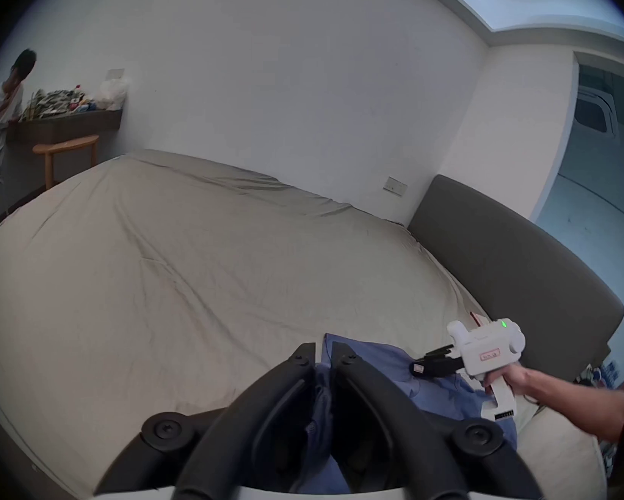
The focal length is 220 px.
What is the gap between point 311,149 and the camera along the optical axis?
124.2 centimetres

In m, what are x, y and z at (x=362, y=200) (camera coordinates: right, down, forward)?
(0.349, -0.350, 1.457)

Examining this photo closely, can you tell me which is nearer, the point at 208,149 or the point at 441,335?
the point at 441,335

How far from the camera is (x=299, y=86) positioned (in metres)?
1.029

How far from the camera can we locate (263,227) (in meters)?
0.719

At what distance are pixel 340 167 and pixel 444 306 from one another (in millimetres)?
1025

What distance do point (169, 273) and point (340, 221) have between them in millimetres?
844

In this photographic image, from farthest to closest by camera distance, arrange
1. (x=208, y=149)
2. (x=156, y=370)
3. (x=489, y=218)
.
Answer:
(x=208, y=149) → (x=489, y=218) → (x=156, y=370)

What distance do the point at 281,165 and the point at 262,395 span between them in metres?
1.351

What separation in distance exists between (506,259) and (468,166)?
2.405 ft

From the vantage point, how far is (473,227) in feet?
3.231

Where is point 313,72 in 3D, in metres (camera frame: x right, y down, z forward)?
(-0.006, -1.039, 0.987)

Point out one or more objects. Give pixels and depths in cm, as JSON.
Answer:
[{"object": "bed", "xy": [196, 270], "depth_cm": 43.3}]

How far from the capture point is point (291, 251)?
2.157 ft

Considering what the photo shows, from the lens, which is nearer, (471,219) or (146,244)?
(146,244)

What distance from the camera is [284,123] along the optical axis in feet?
3.735

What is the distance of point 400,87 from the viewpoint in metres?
1.060

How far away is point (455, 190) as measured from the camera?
1.161m
